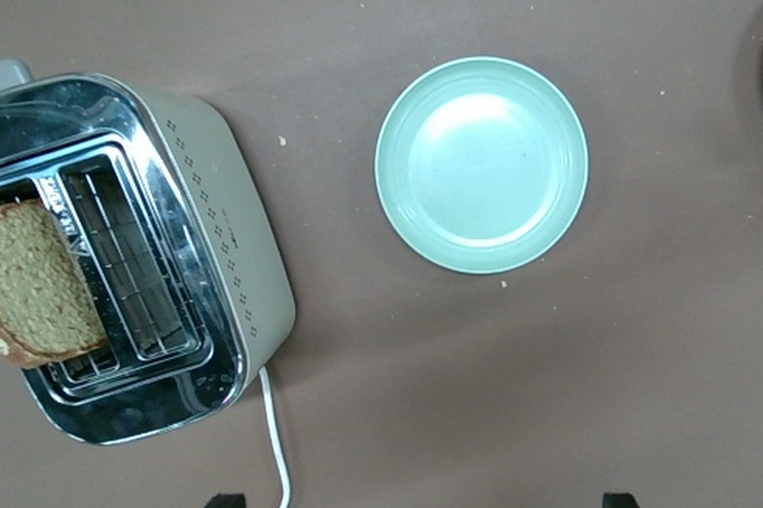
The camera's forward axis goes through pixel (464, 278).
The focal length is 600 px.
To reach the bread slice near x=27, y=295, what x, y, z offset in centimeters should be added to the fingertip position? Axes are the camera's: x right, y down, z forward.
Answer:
(-27.0, -5.1, 21.7)
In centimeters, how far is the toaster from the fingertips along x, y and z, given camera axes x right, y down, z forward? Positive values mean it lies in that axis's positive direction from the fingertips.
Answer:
(-20.4, -13.5, 22.8)
